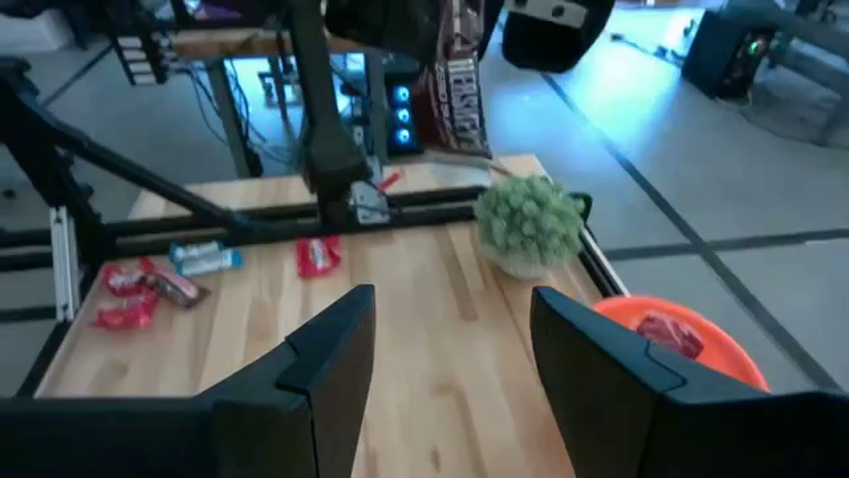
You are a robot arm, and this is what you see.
- Would a small rightward shift of the gripper, as seen by the wrist camera, take it away from or toward the red candy @ (661, 329)?
- Toward.
- If the robot kept only the left half of the image, would the part of the orange basket @ (723, 356) still be visible?
- No.
